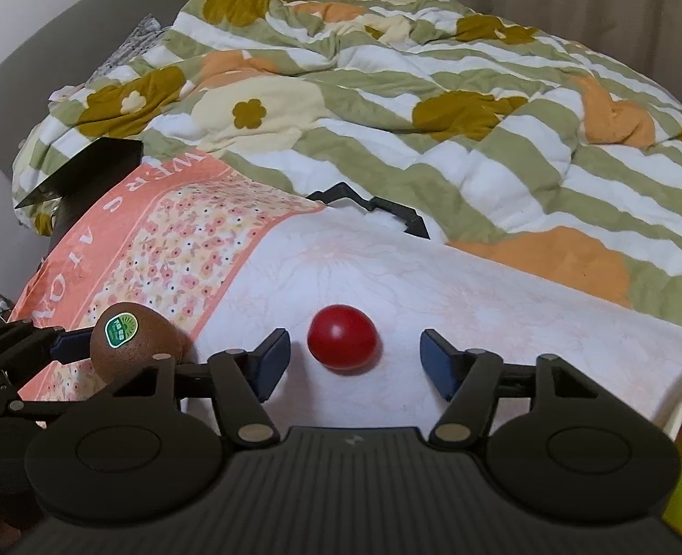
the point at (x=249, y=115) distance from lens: 553mm.
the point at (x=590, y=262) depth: 306mm.
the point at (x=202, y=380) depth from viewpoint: 85mm.
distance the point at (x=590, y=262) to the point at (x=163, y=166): 472mm.
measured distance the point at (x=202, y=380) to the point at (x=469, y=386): 71mm.
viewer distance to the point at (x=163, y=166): 288mm.
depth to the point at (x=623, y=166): 417mm.
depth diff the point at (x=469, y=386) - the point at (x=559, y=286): -125mm.
